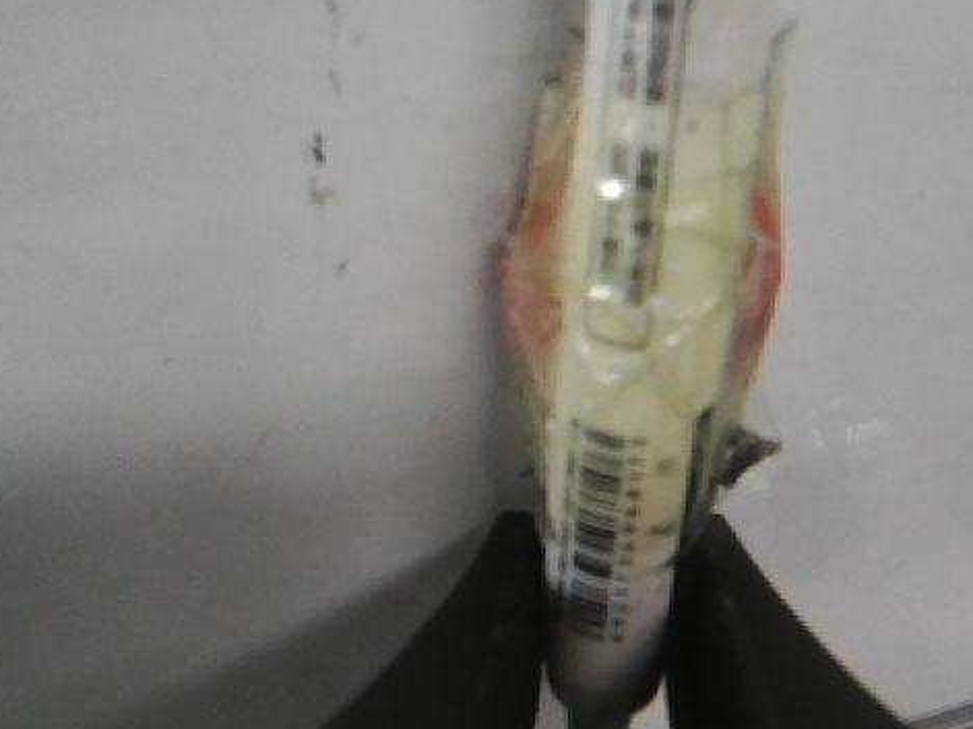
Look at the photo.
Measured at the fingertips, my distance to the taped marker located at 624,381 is 1.6 in.
